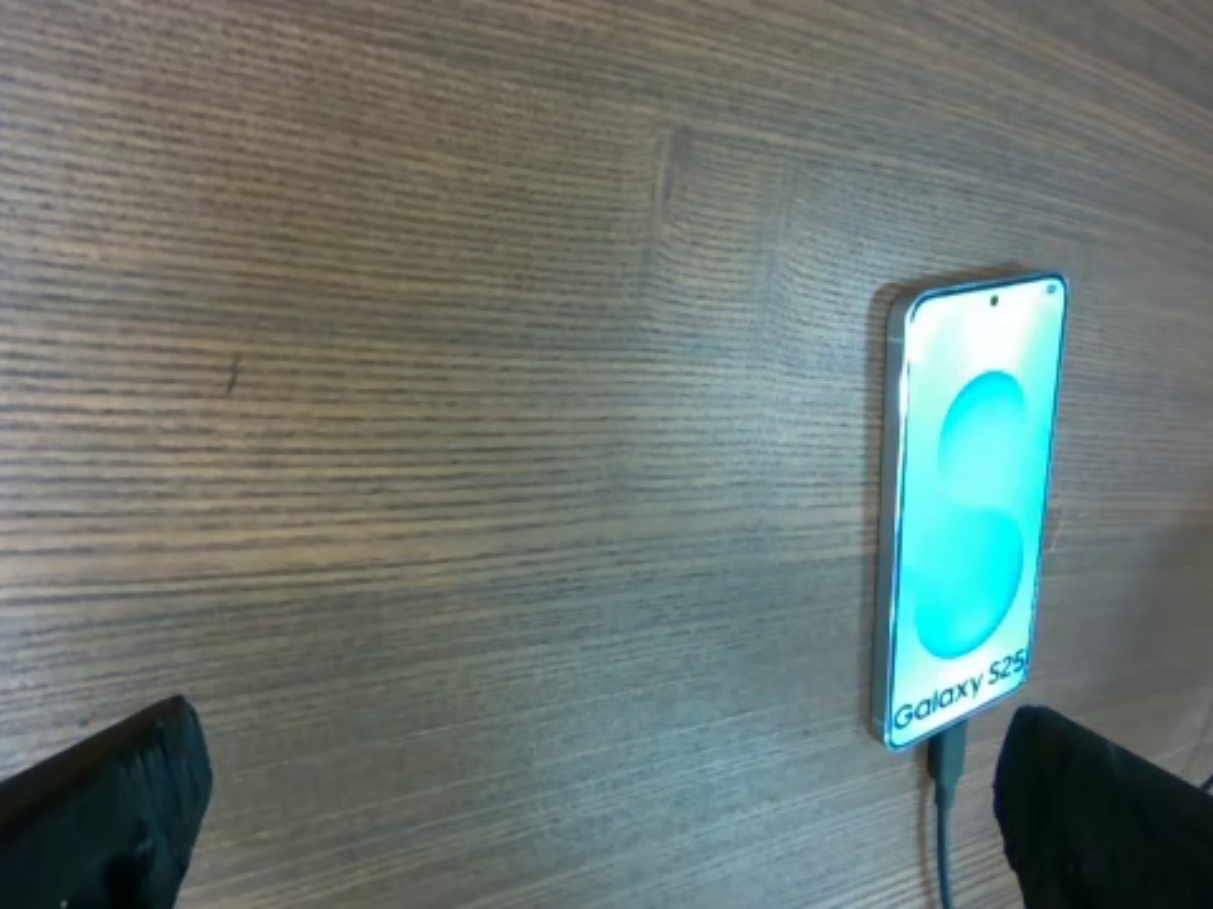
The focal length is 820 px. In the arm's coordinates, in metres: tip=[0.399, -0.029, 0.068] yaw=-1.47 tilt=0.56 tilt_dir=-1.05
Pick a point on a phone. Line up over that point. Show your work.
Phone: at (976, 337)
Going straight down, the gripper lands at: (404, 536)
Error right in the picture: about 0.162 m
Error up in the picture: about 0.035 m
Picture right, in the arm's axes = (cos(yaw), sin(yaw)) = (cos(-1.47), sin(-1.47)) = (0.101, -0.995)
Picture up, in the arm's axes = (-sin(yaw), cos(yaw)) = (0.995, 0.101)
Move = error right * picture right + error up * picture up = 0.162 * (0.101, -0.995) + 0.035 * (0.995, 0.101) = (0.051, -0.158) m
New position = tip + move = (0.399, -0.029) + (0.051, -0.158) = (0.450, -0.187) m
Length of the move = sqrt(0.051^2 + (-0.158)^2) = 0.166 m
Lined up already (within 0.02 m)? 0.166 >= 0.02, so no
